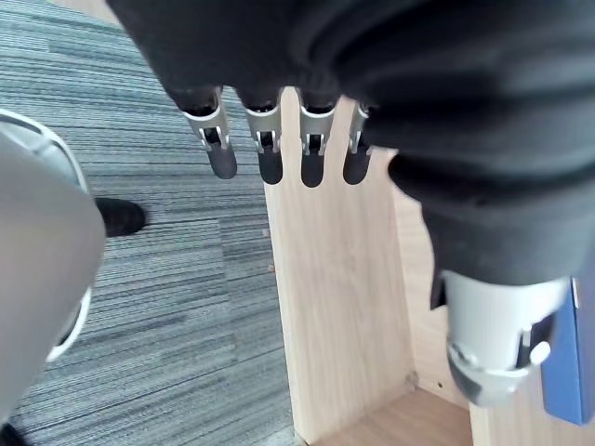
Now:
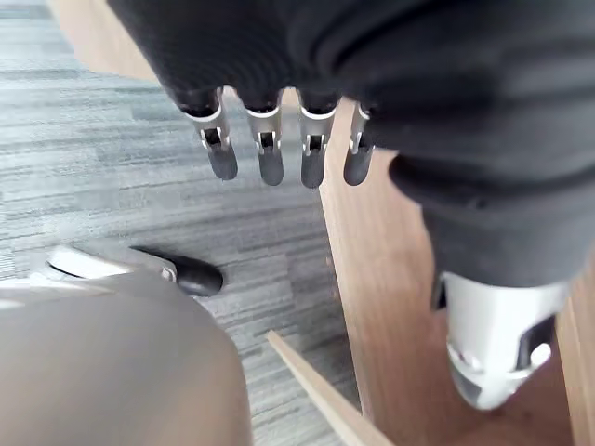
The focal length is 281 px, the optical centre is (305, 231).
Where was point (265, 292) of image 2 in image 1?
[194, 257]
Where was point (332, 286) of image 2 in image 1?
[268, 259]
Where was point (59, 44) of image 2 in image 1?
out of view
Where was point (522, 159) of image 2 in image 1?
on the gripper
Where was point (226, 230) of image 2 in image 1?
[153, 187]
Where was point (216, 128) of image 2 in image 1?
on the gripper
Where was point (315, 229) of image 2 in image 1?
[254, 199]
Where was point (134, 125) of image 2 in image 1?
[49, 54]
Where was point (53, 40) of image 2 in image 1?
out of view
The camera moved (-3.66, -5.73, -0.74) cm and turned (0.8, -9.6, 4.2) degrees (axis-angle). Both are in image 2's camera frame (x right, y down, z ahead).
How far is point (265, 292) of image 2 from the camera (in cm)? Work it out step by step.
Match in image 1: (194, 257)
Lens distortion: small
Without the rotation = (194, 257) rotated by (-0.8, 9.6, -4.2) degrees = (248, 266)
Shift in y = 266 - 292 = -26 px
Pixels from centre = 266 - 231 = 35 px
Depth = (focal length · move down - pixels from centre · move ahead) / shift = (281 · (-5.73) - 35 · (-0.74)) / (-26) = (-1610.13 - (-25.9)) / (-26) = -1584.23 / (-26) = 60.9 cm
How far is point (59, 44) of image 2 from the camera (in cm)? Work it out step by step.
Match in image 1: out of view, so can't triangulate
Estimated depth ≈ 51.8 cm
